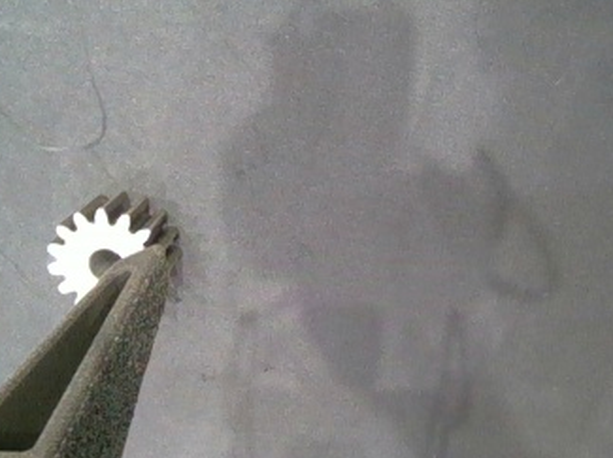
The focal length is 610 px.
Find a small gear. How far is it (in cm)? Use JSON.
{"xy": [100, 242], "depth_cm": 25.5}
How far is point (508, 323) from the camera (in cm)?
31.0
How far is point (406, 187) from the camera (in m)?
0.280
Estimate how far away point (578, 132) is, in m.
0.271
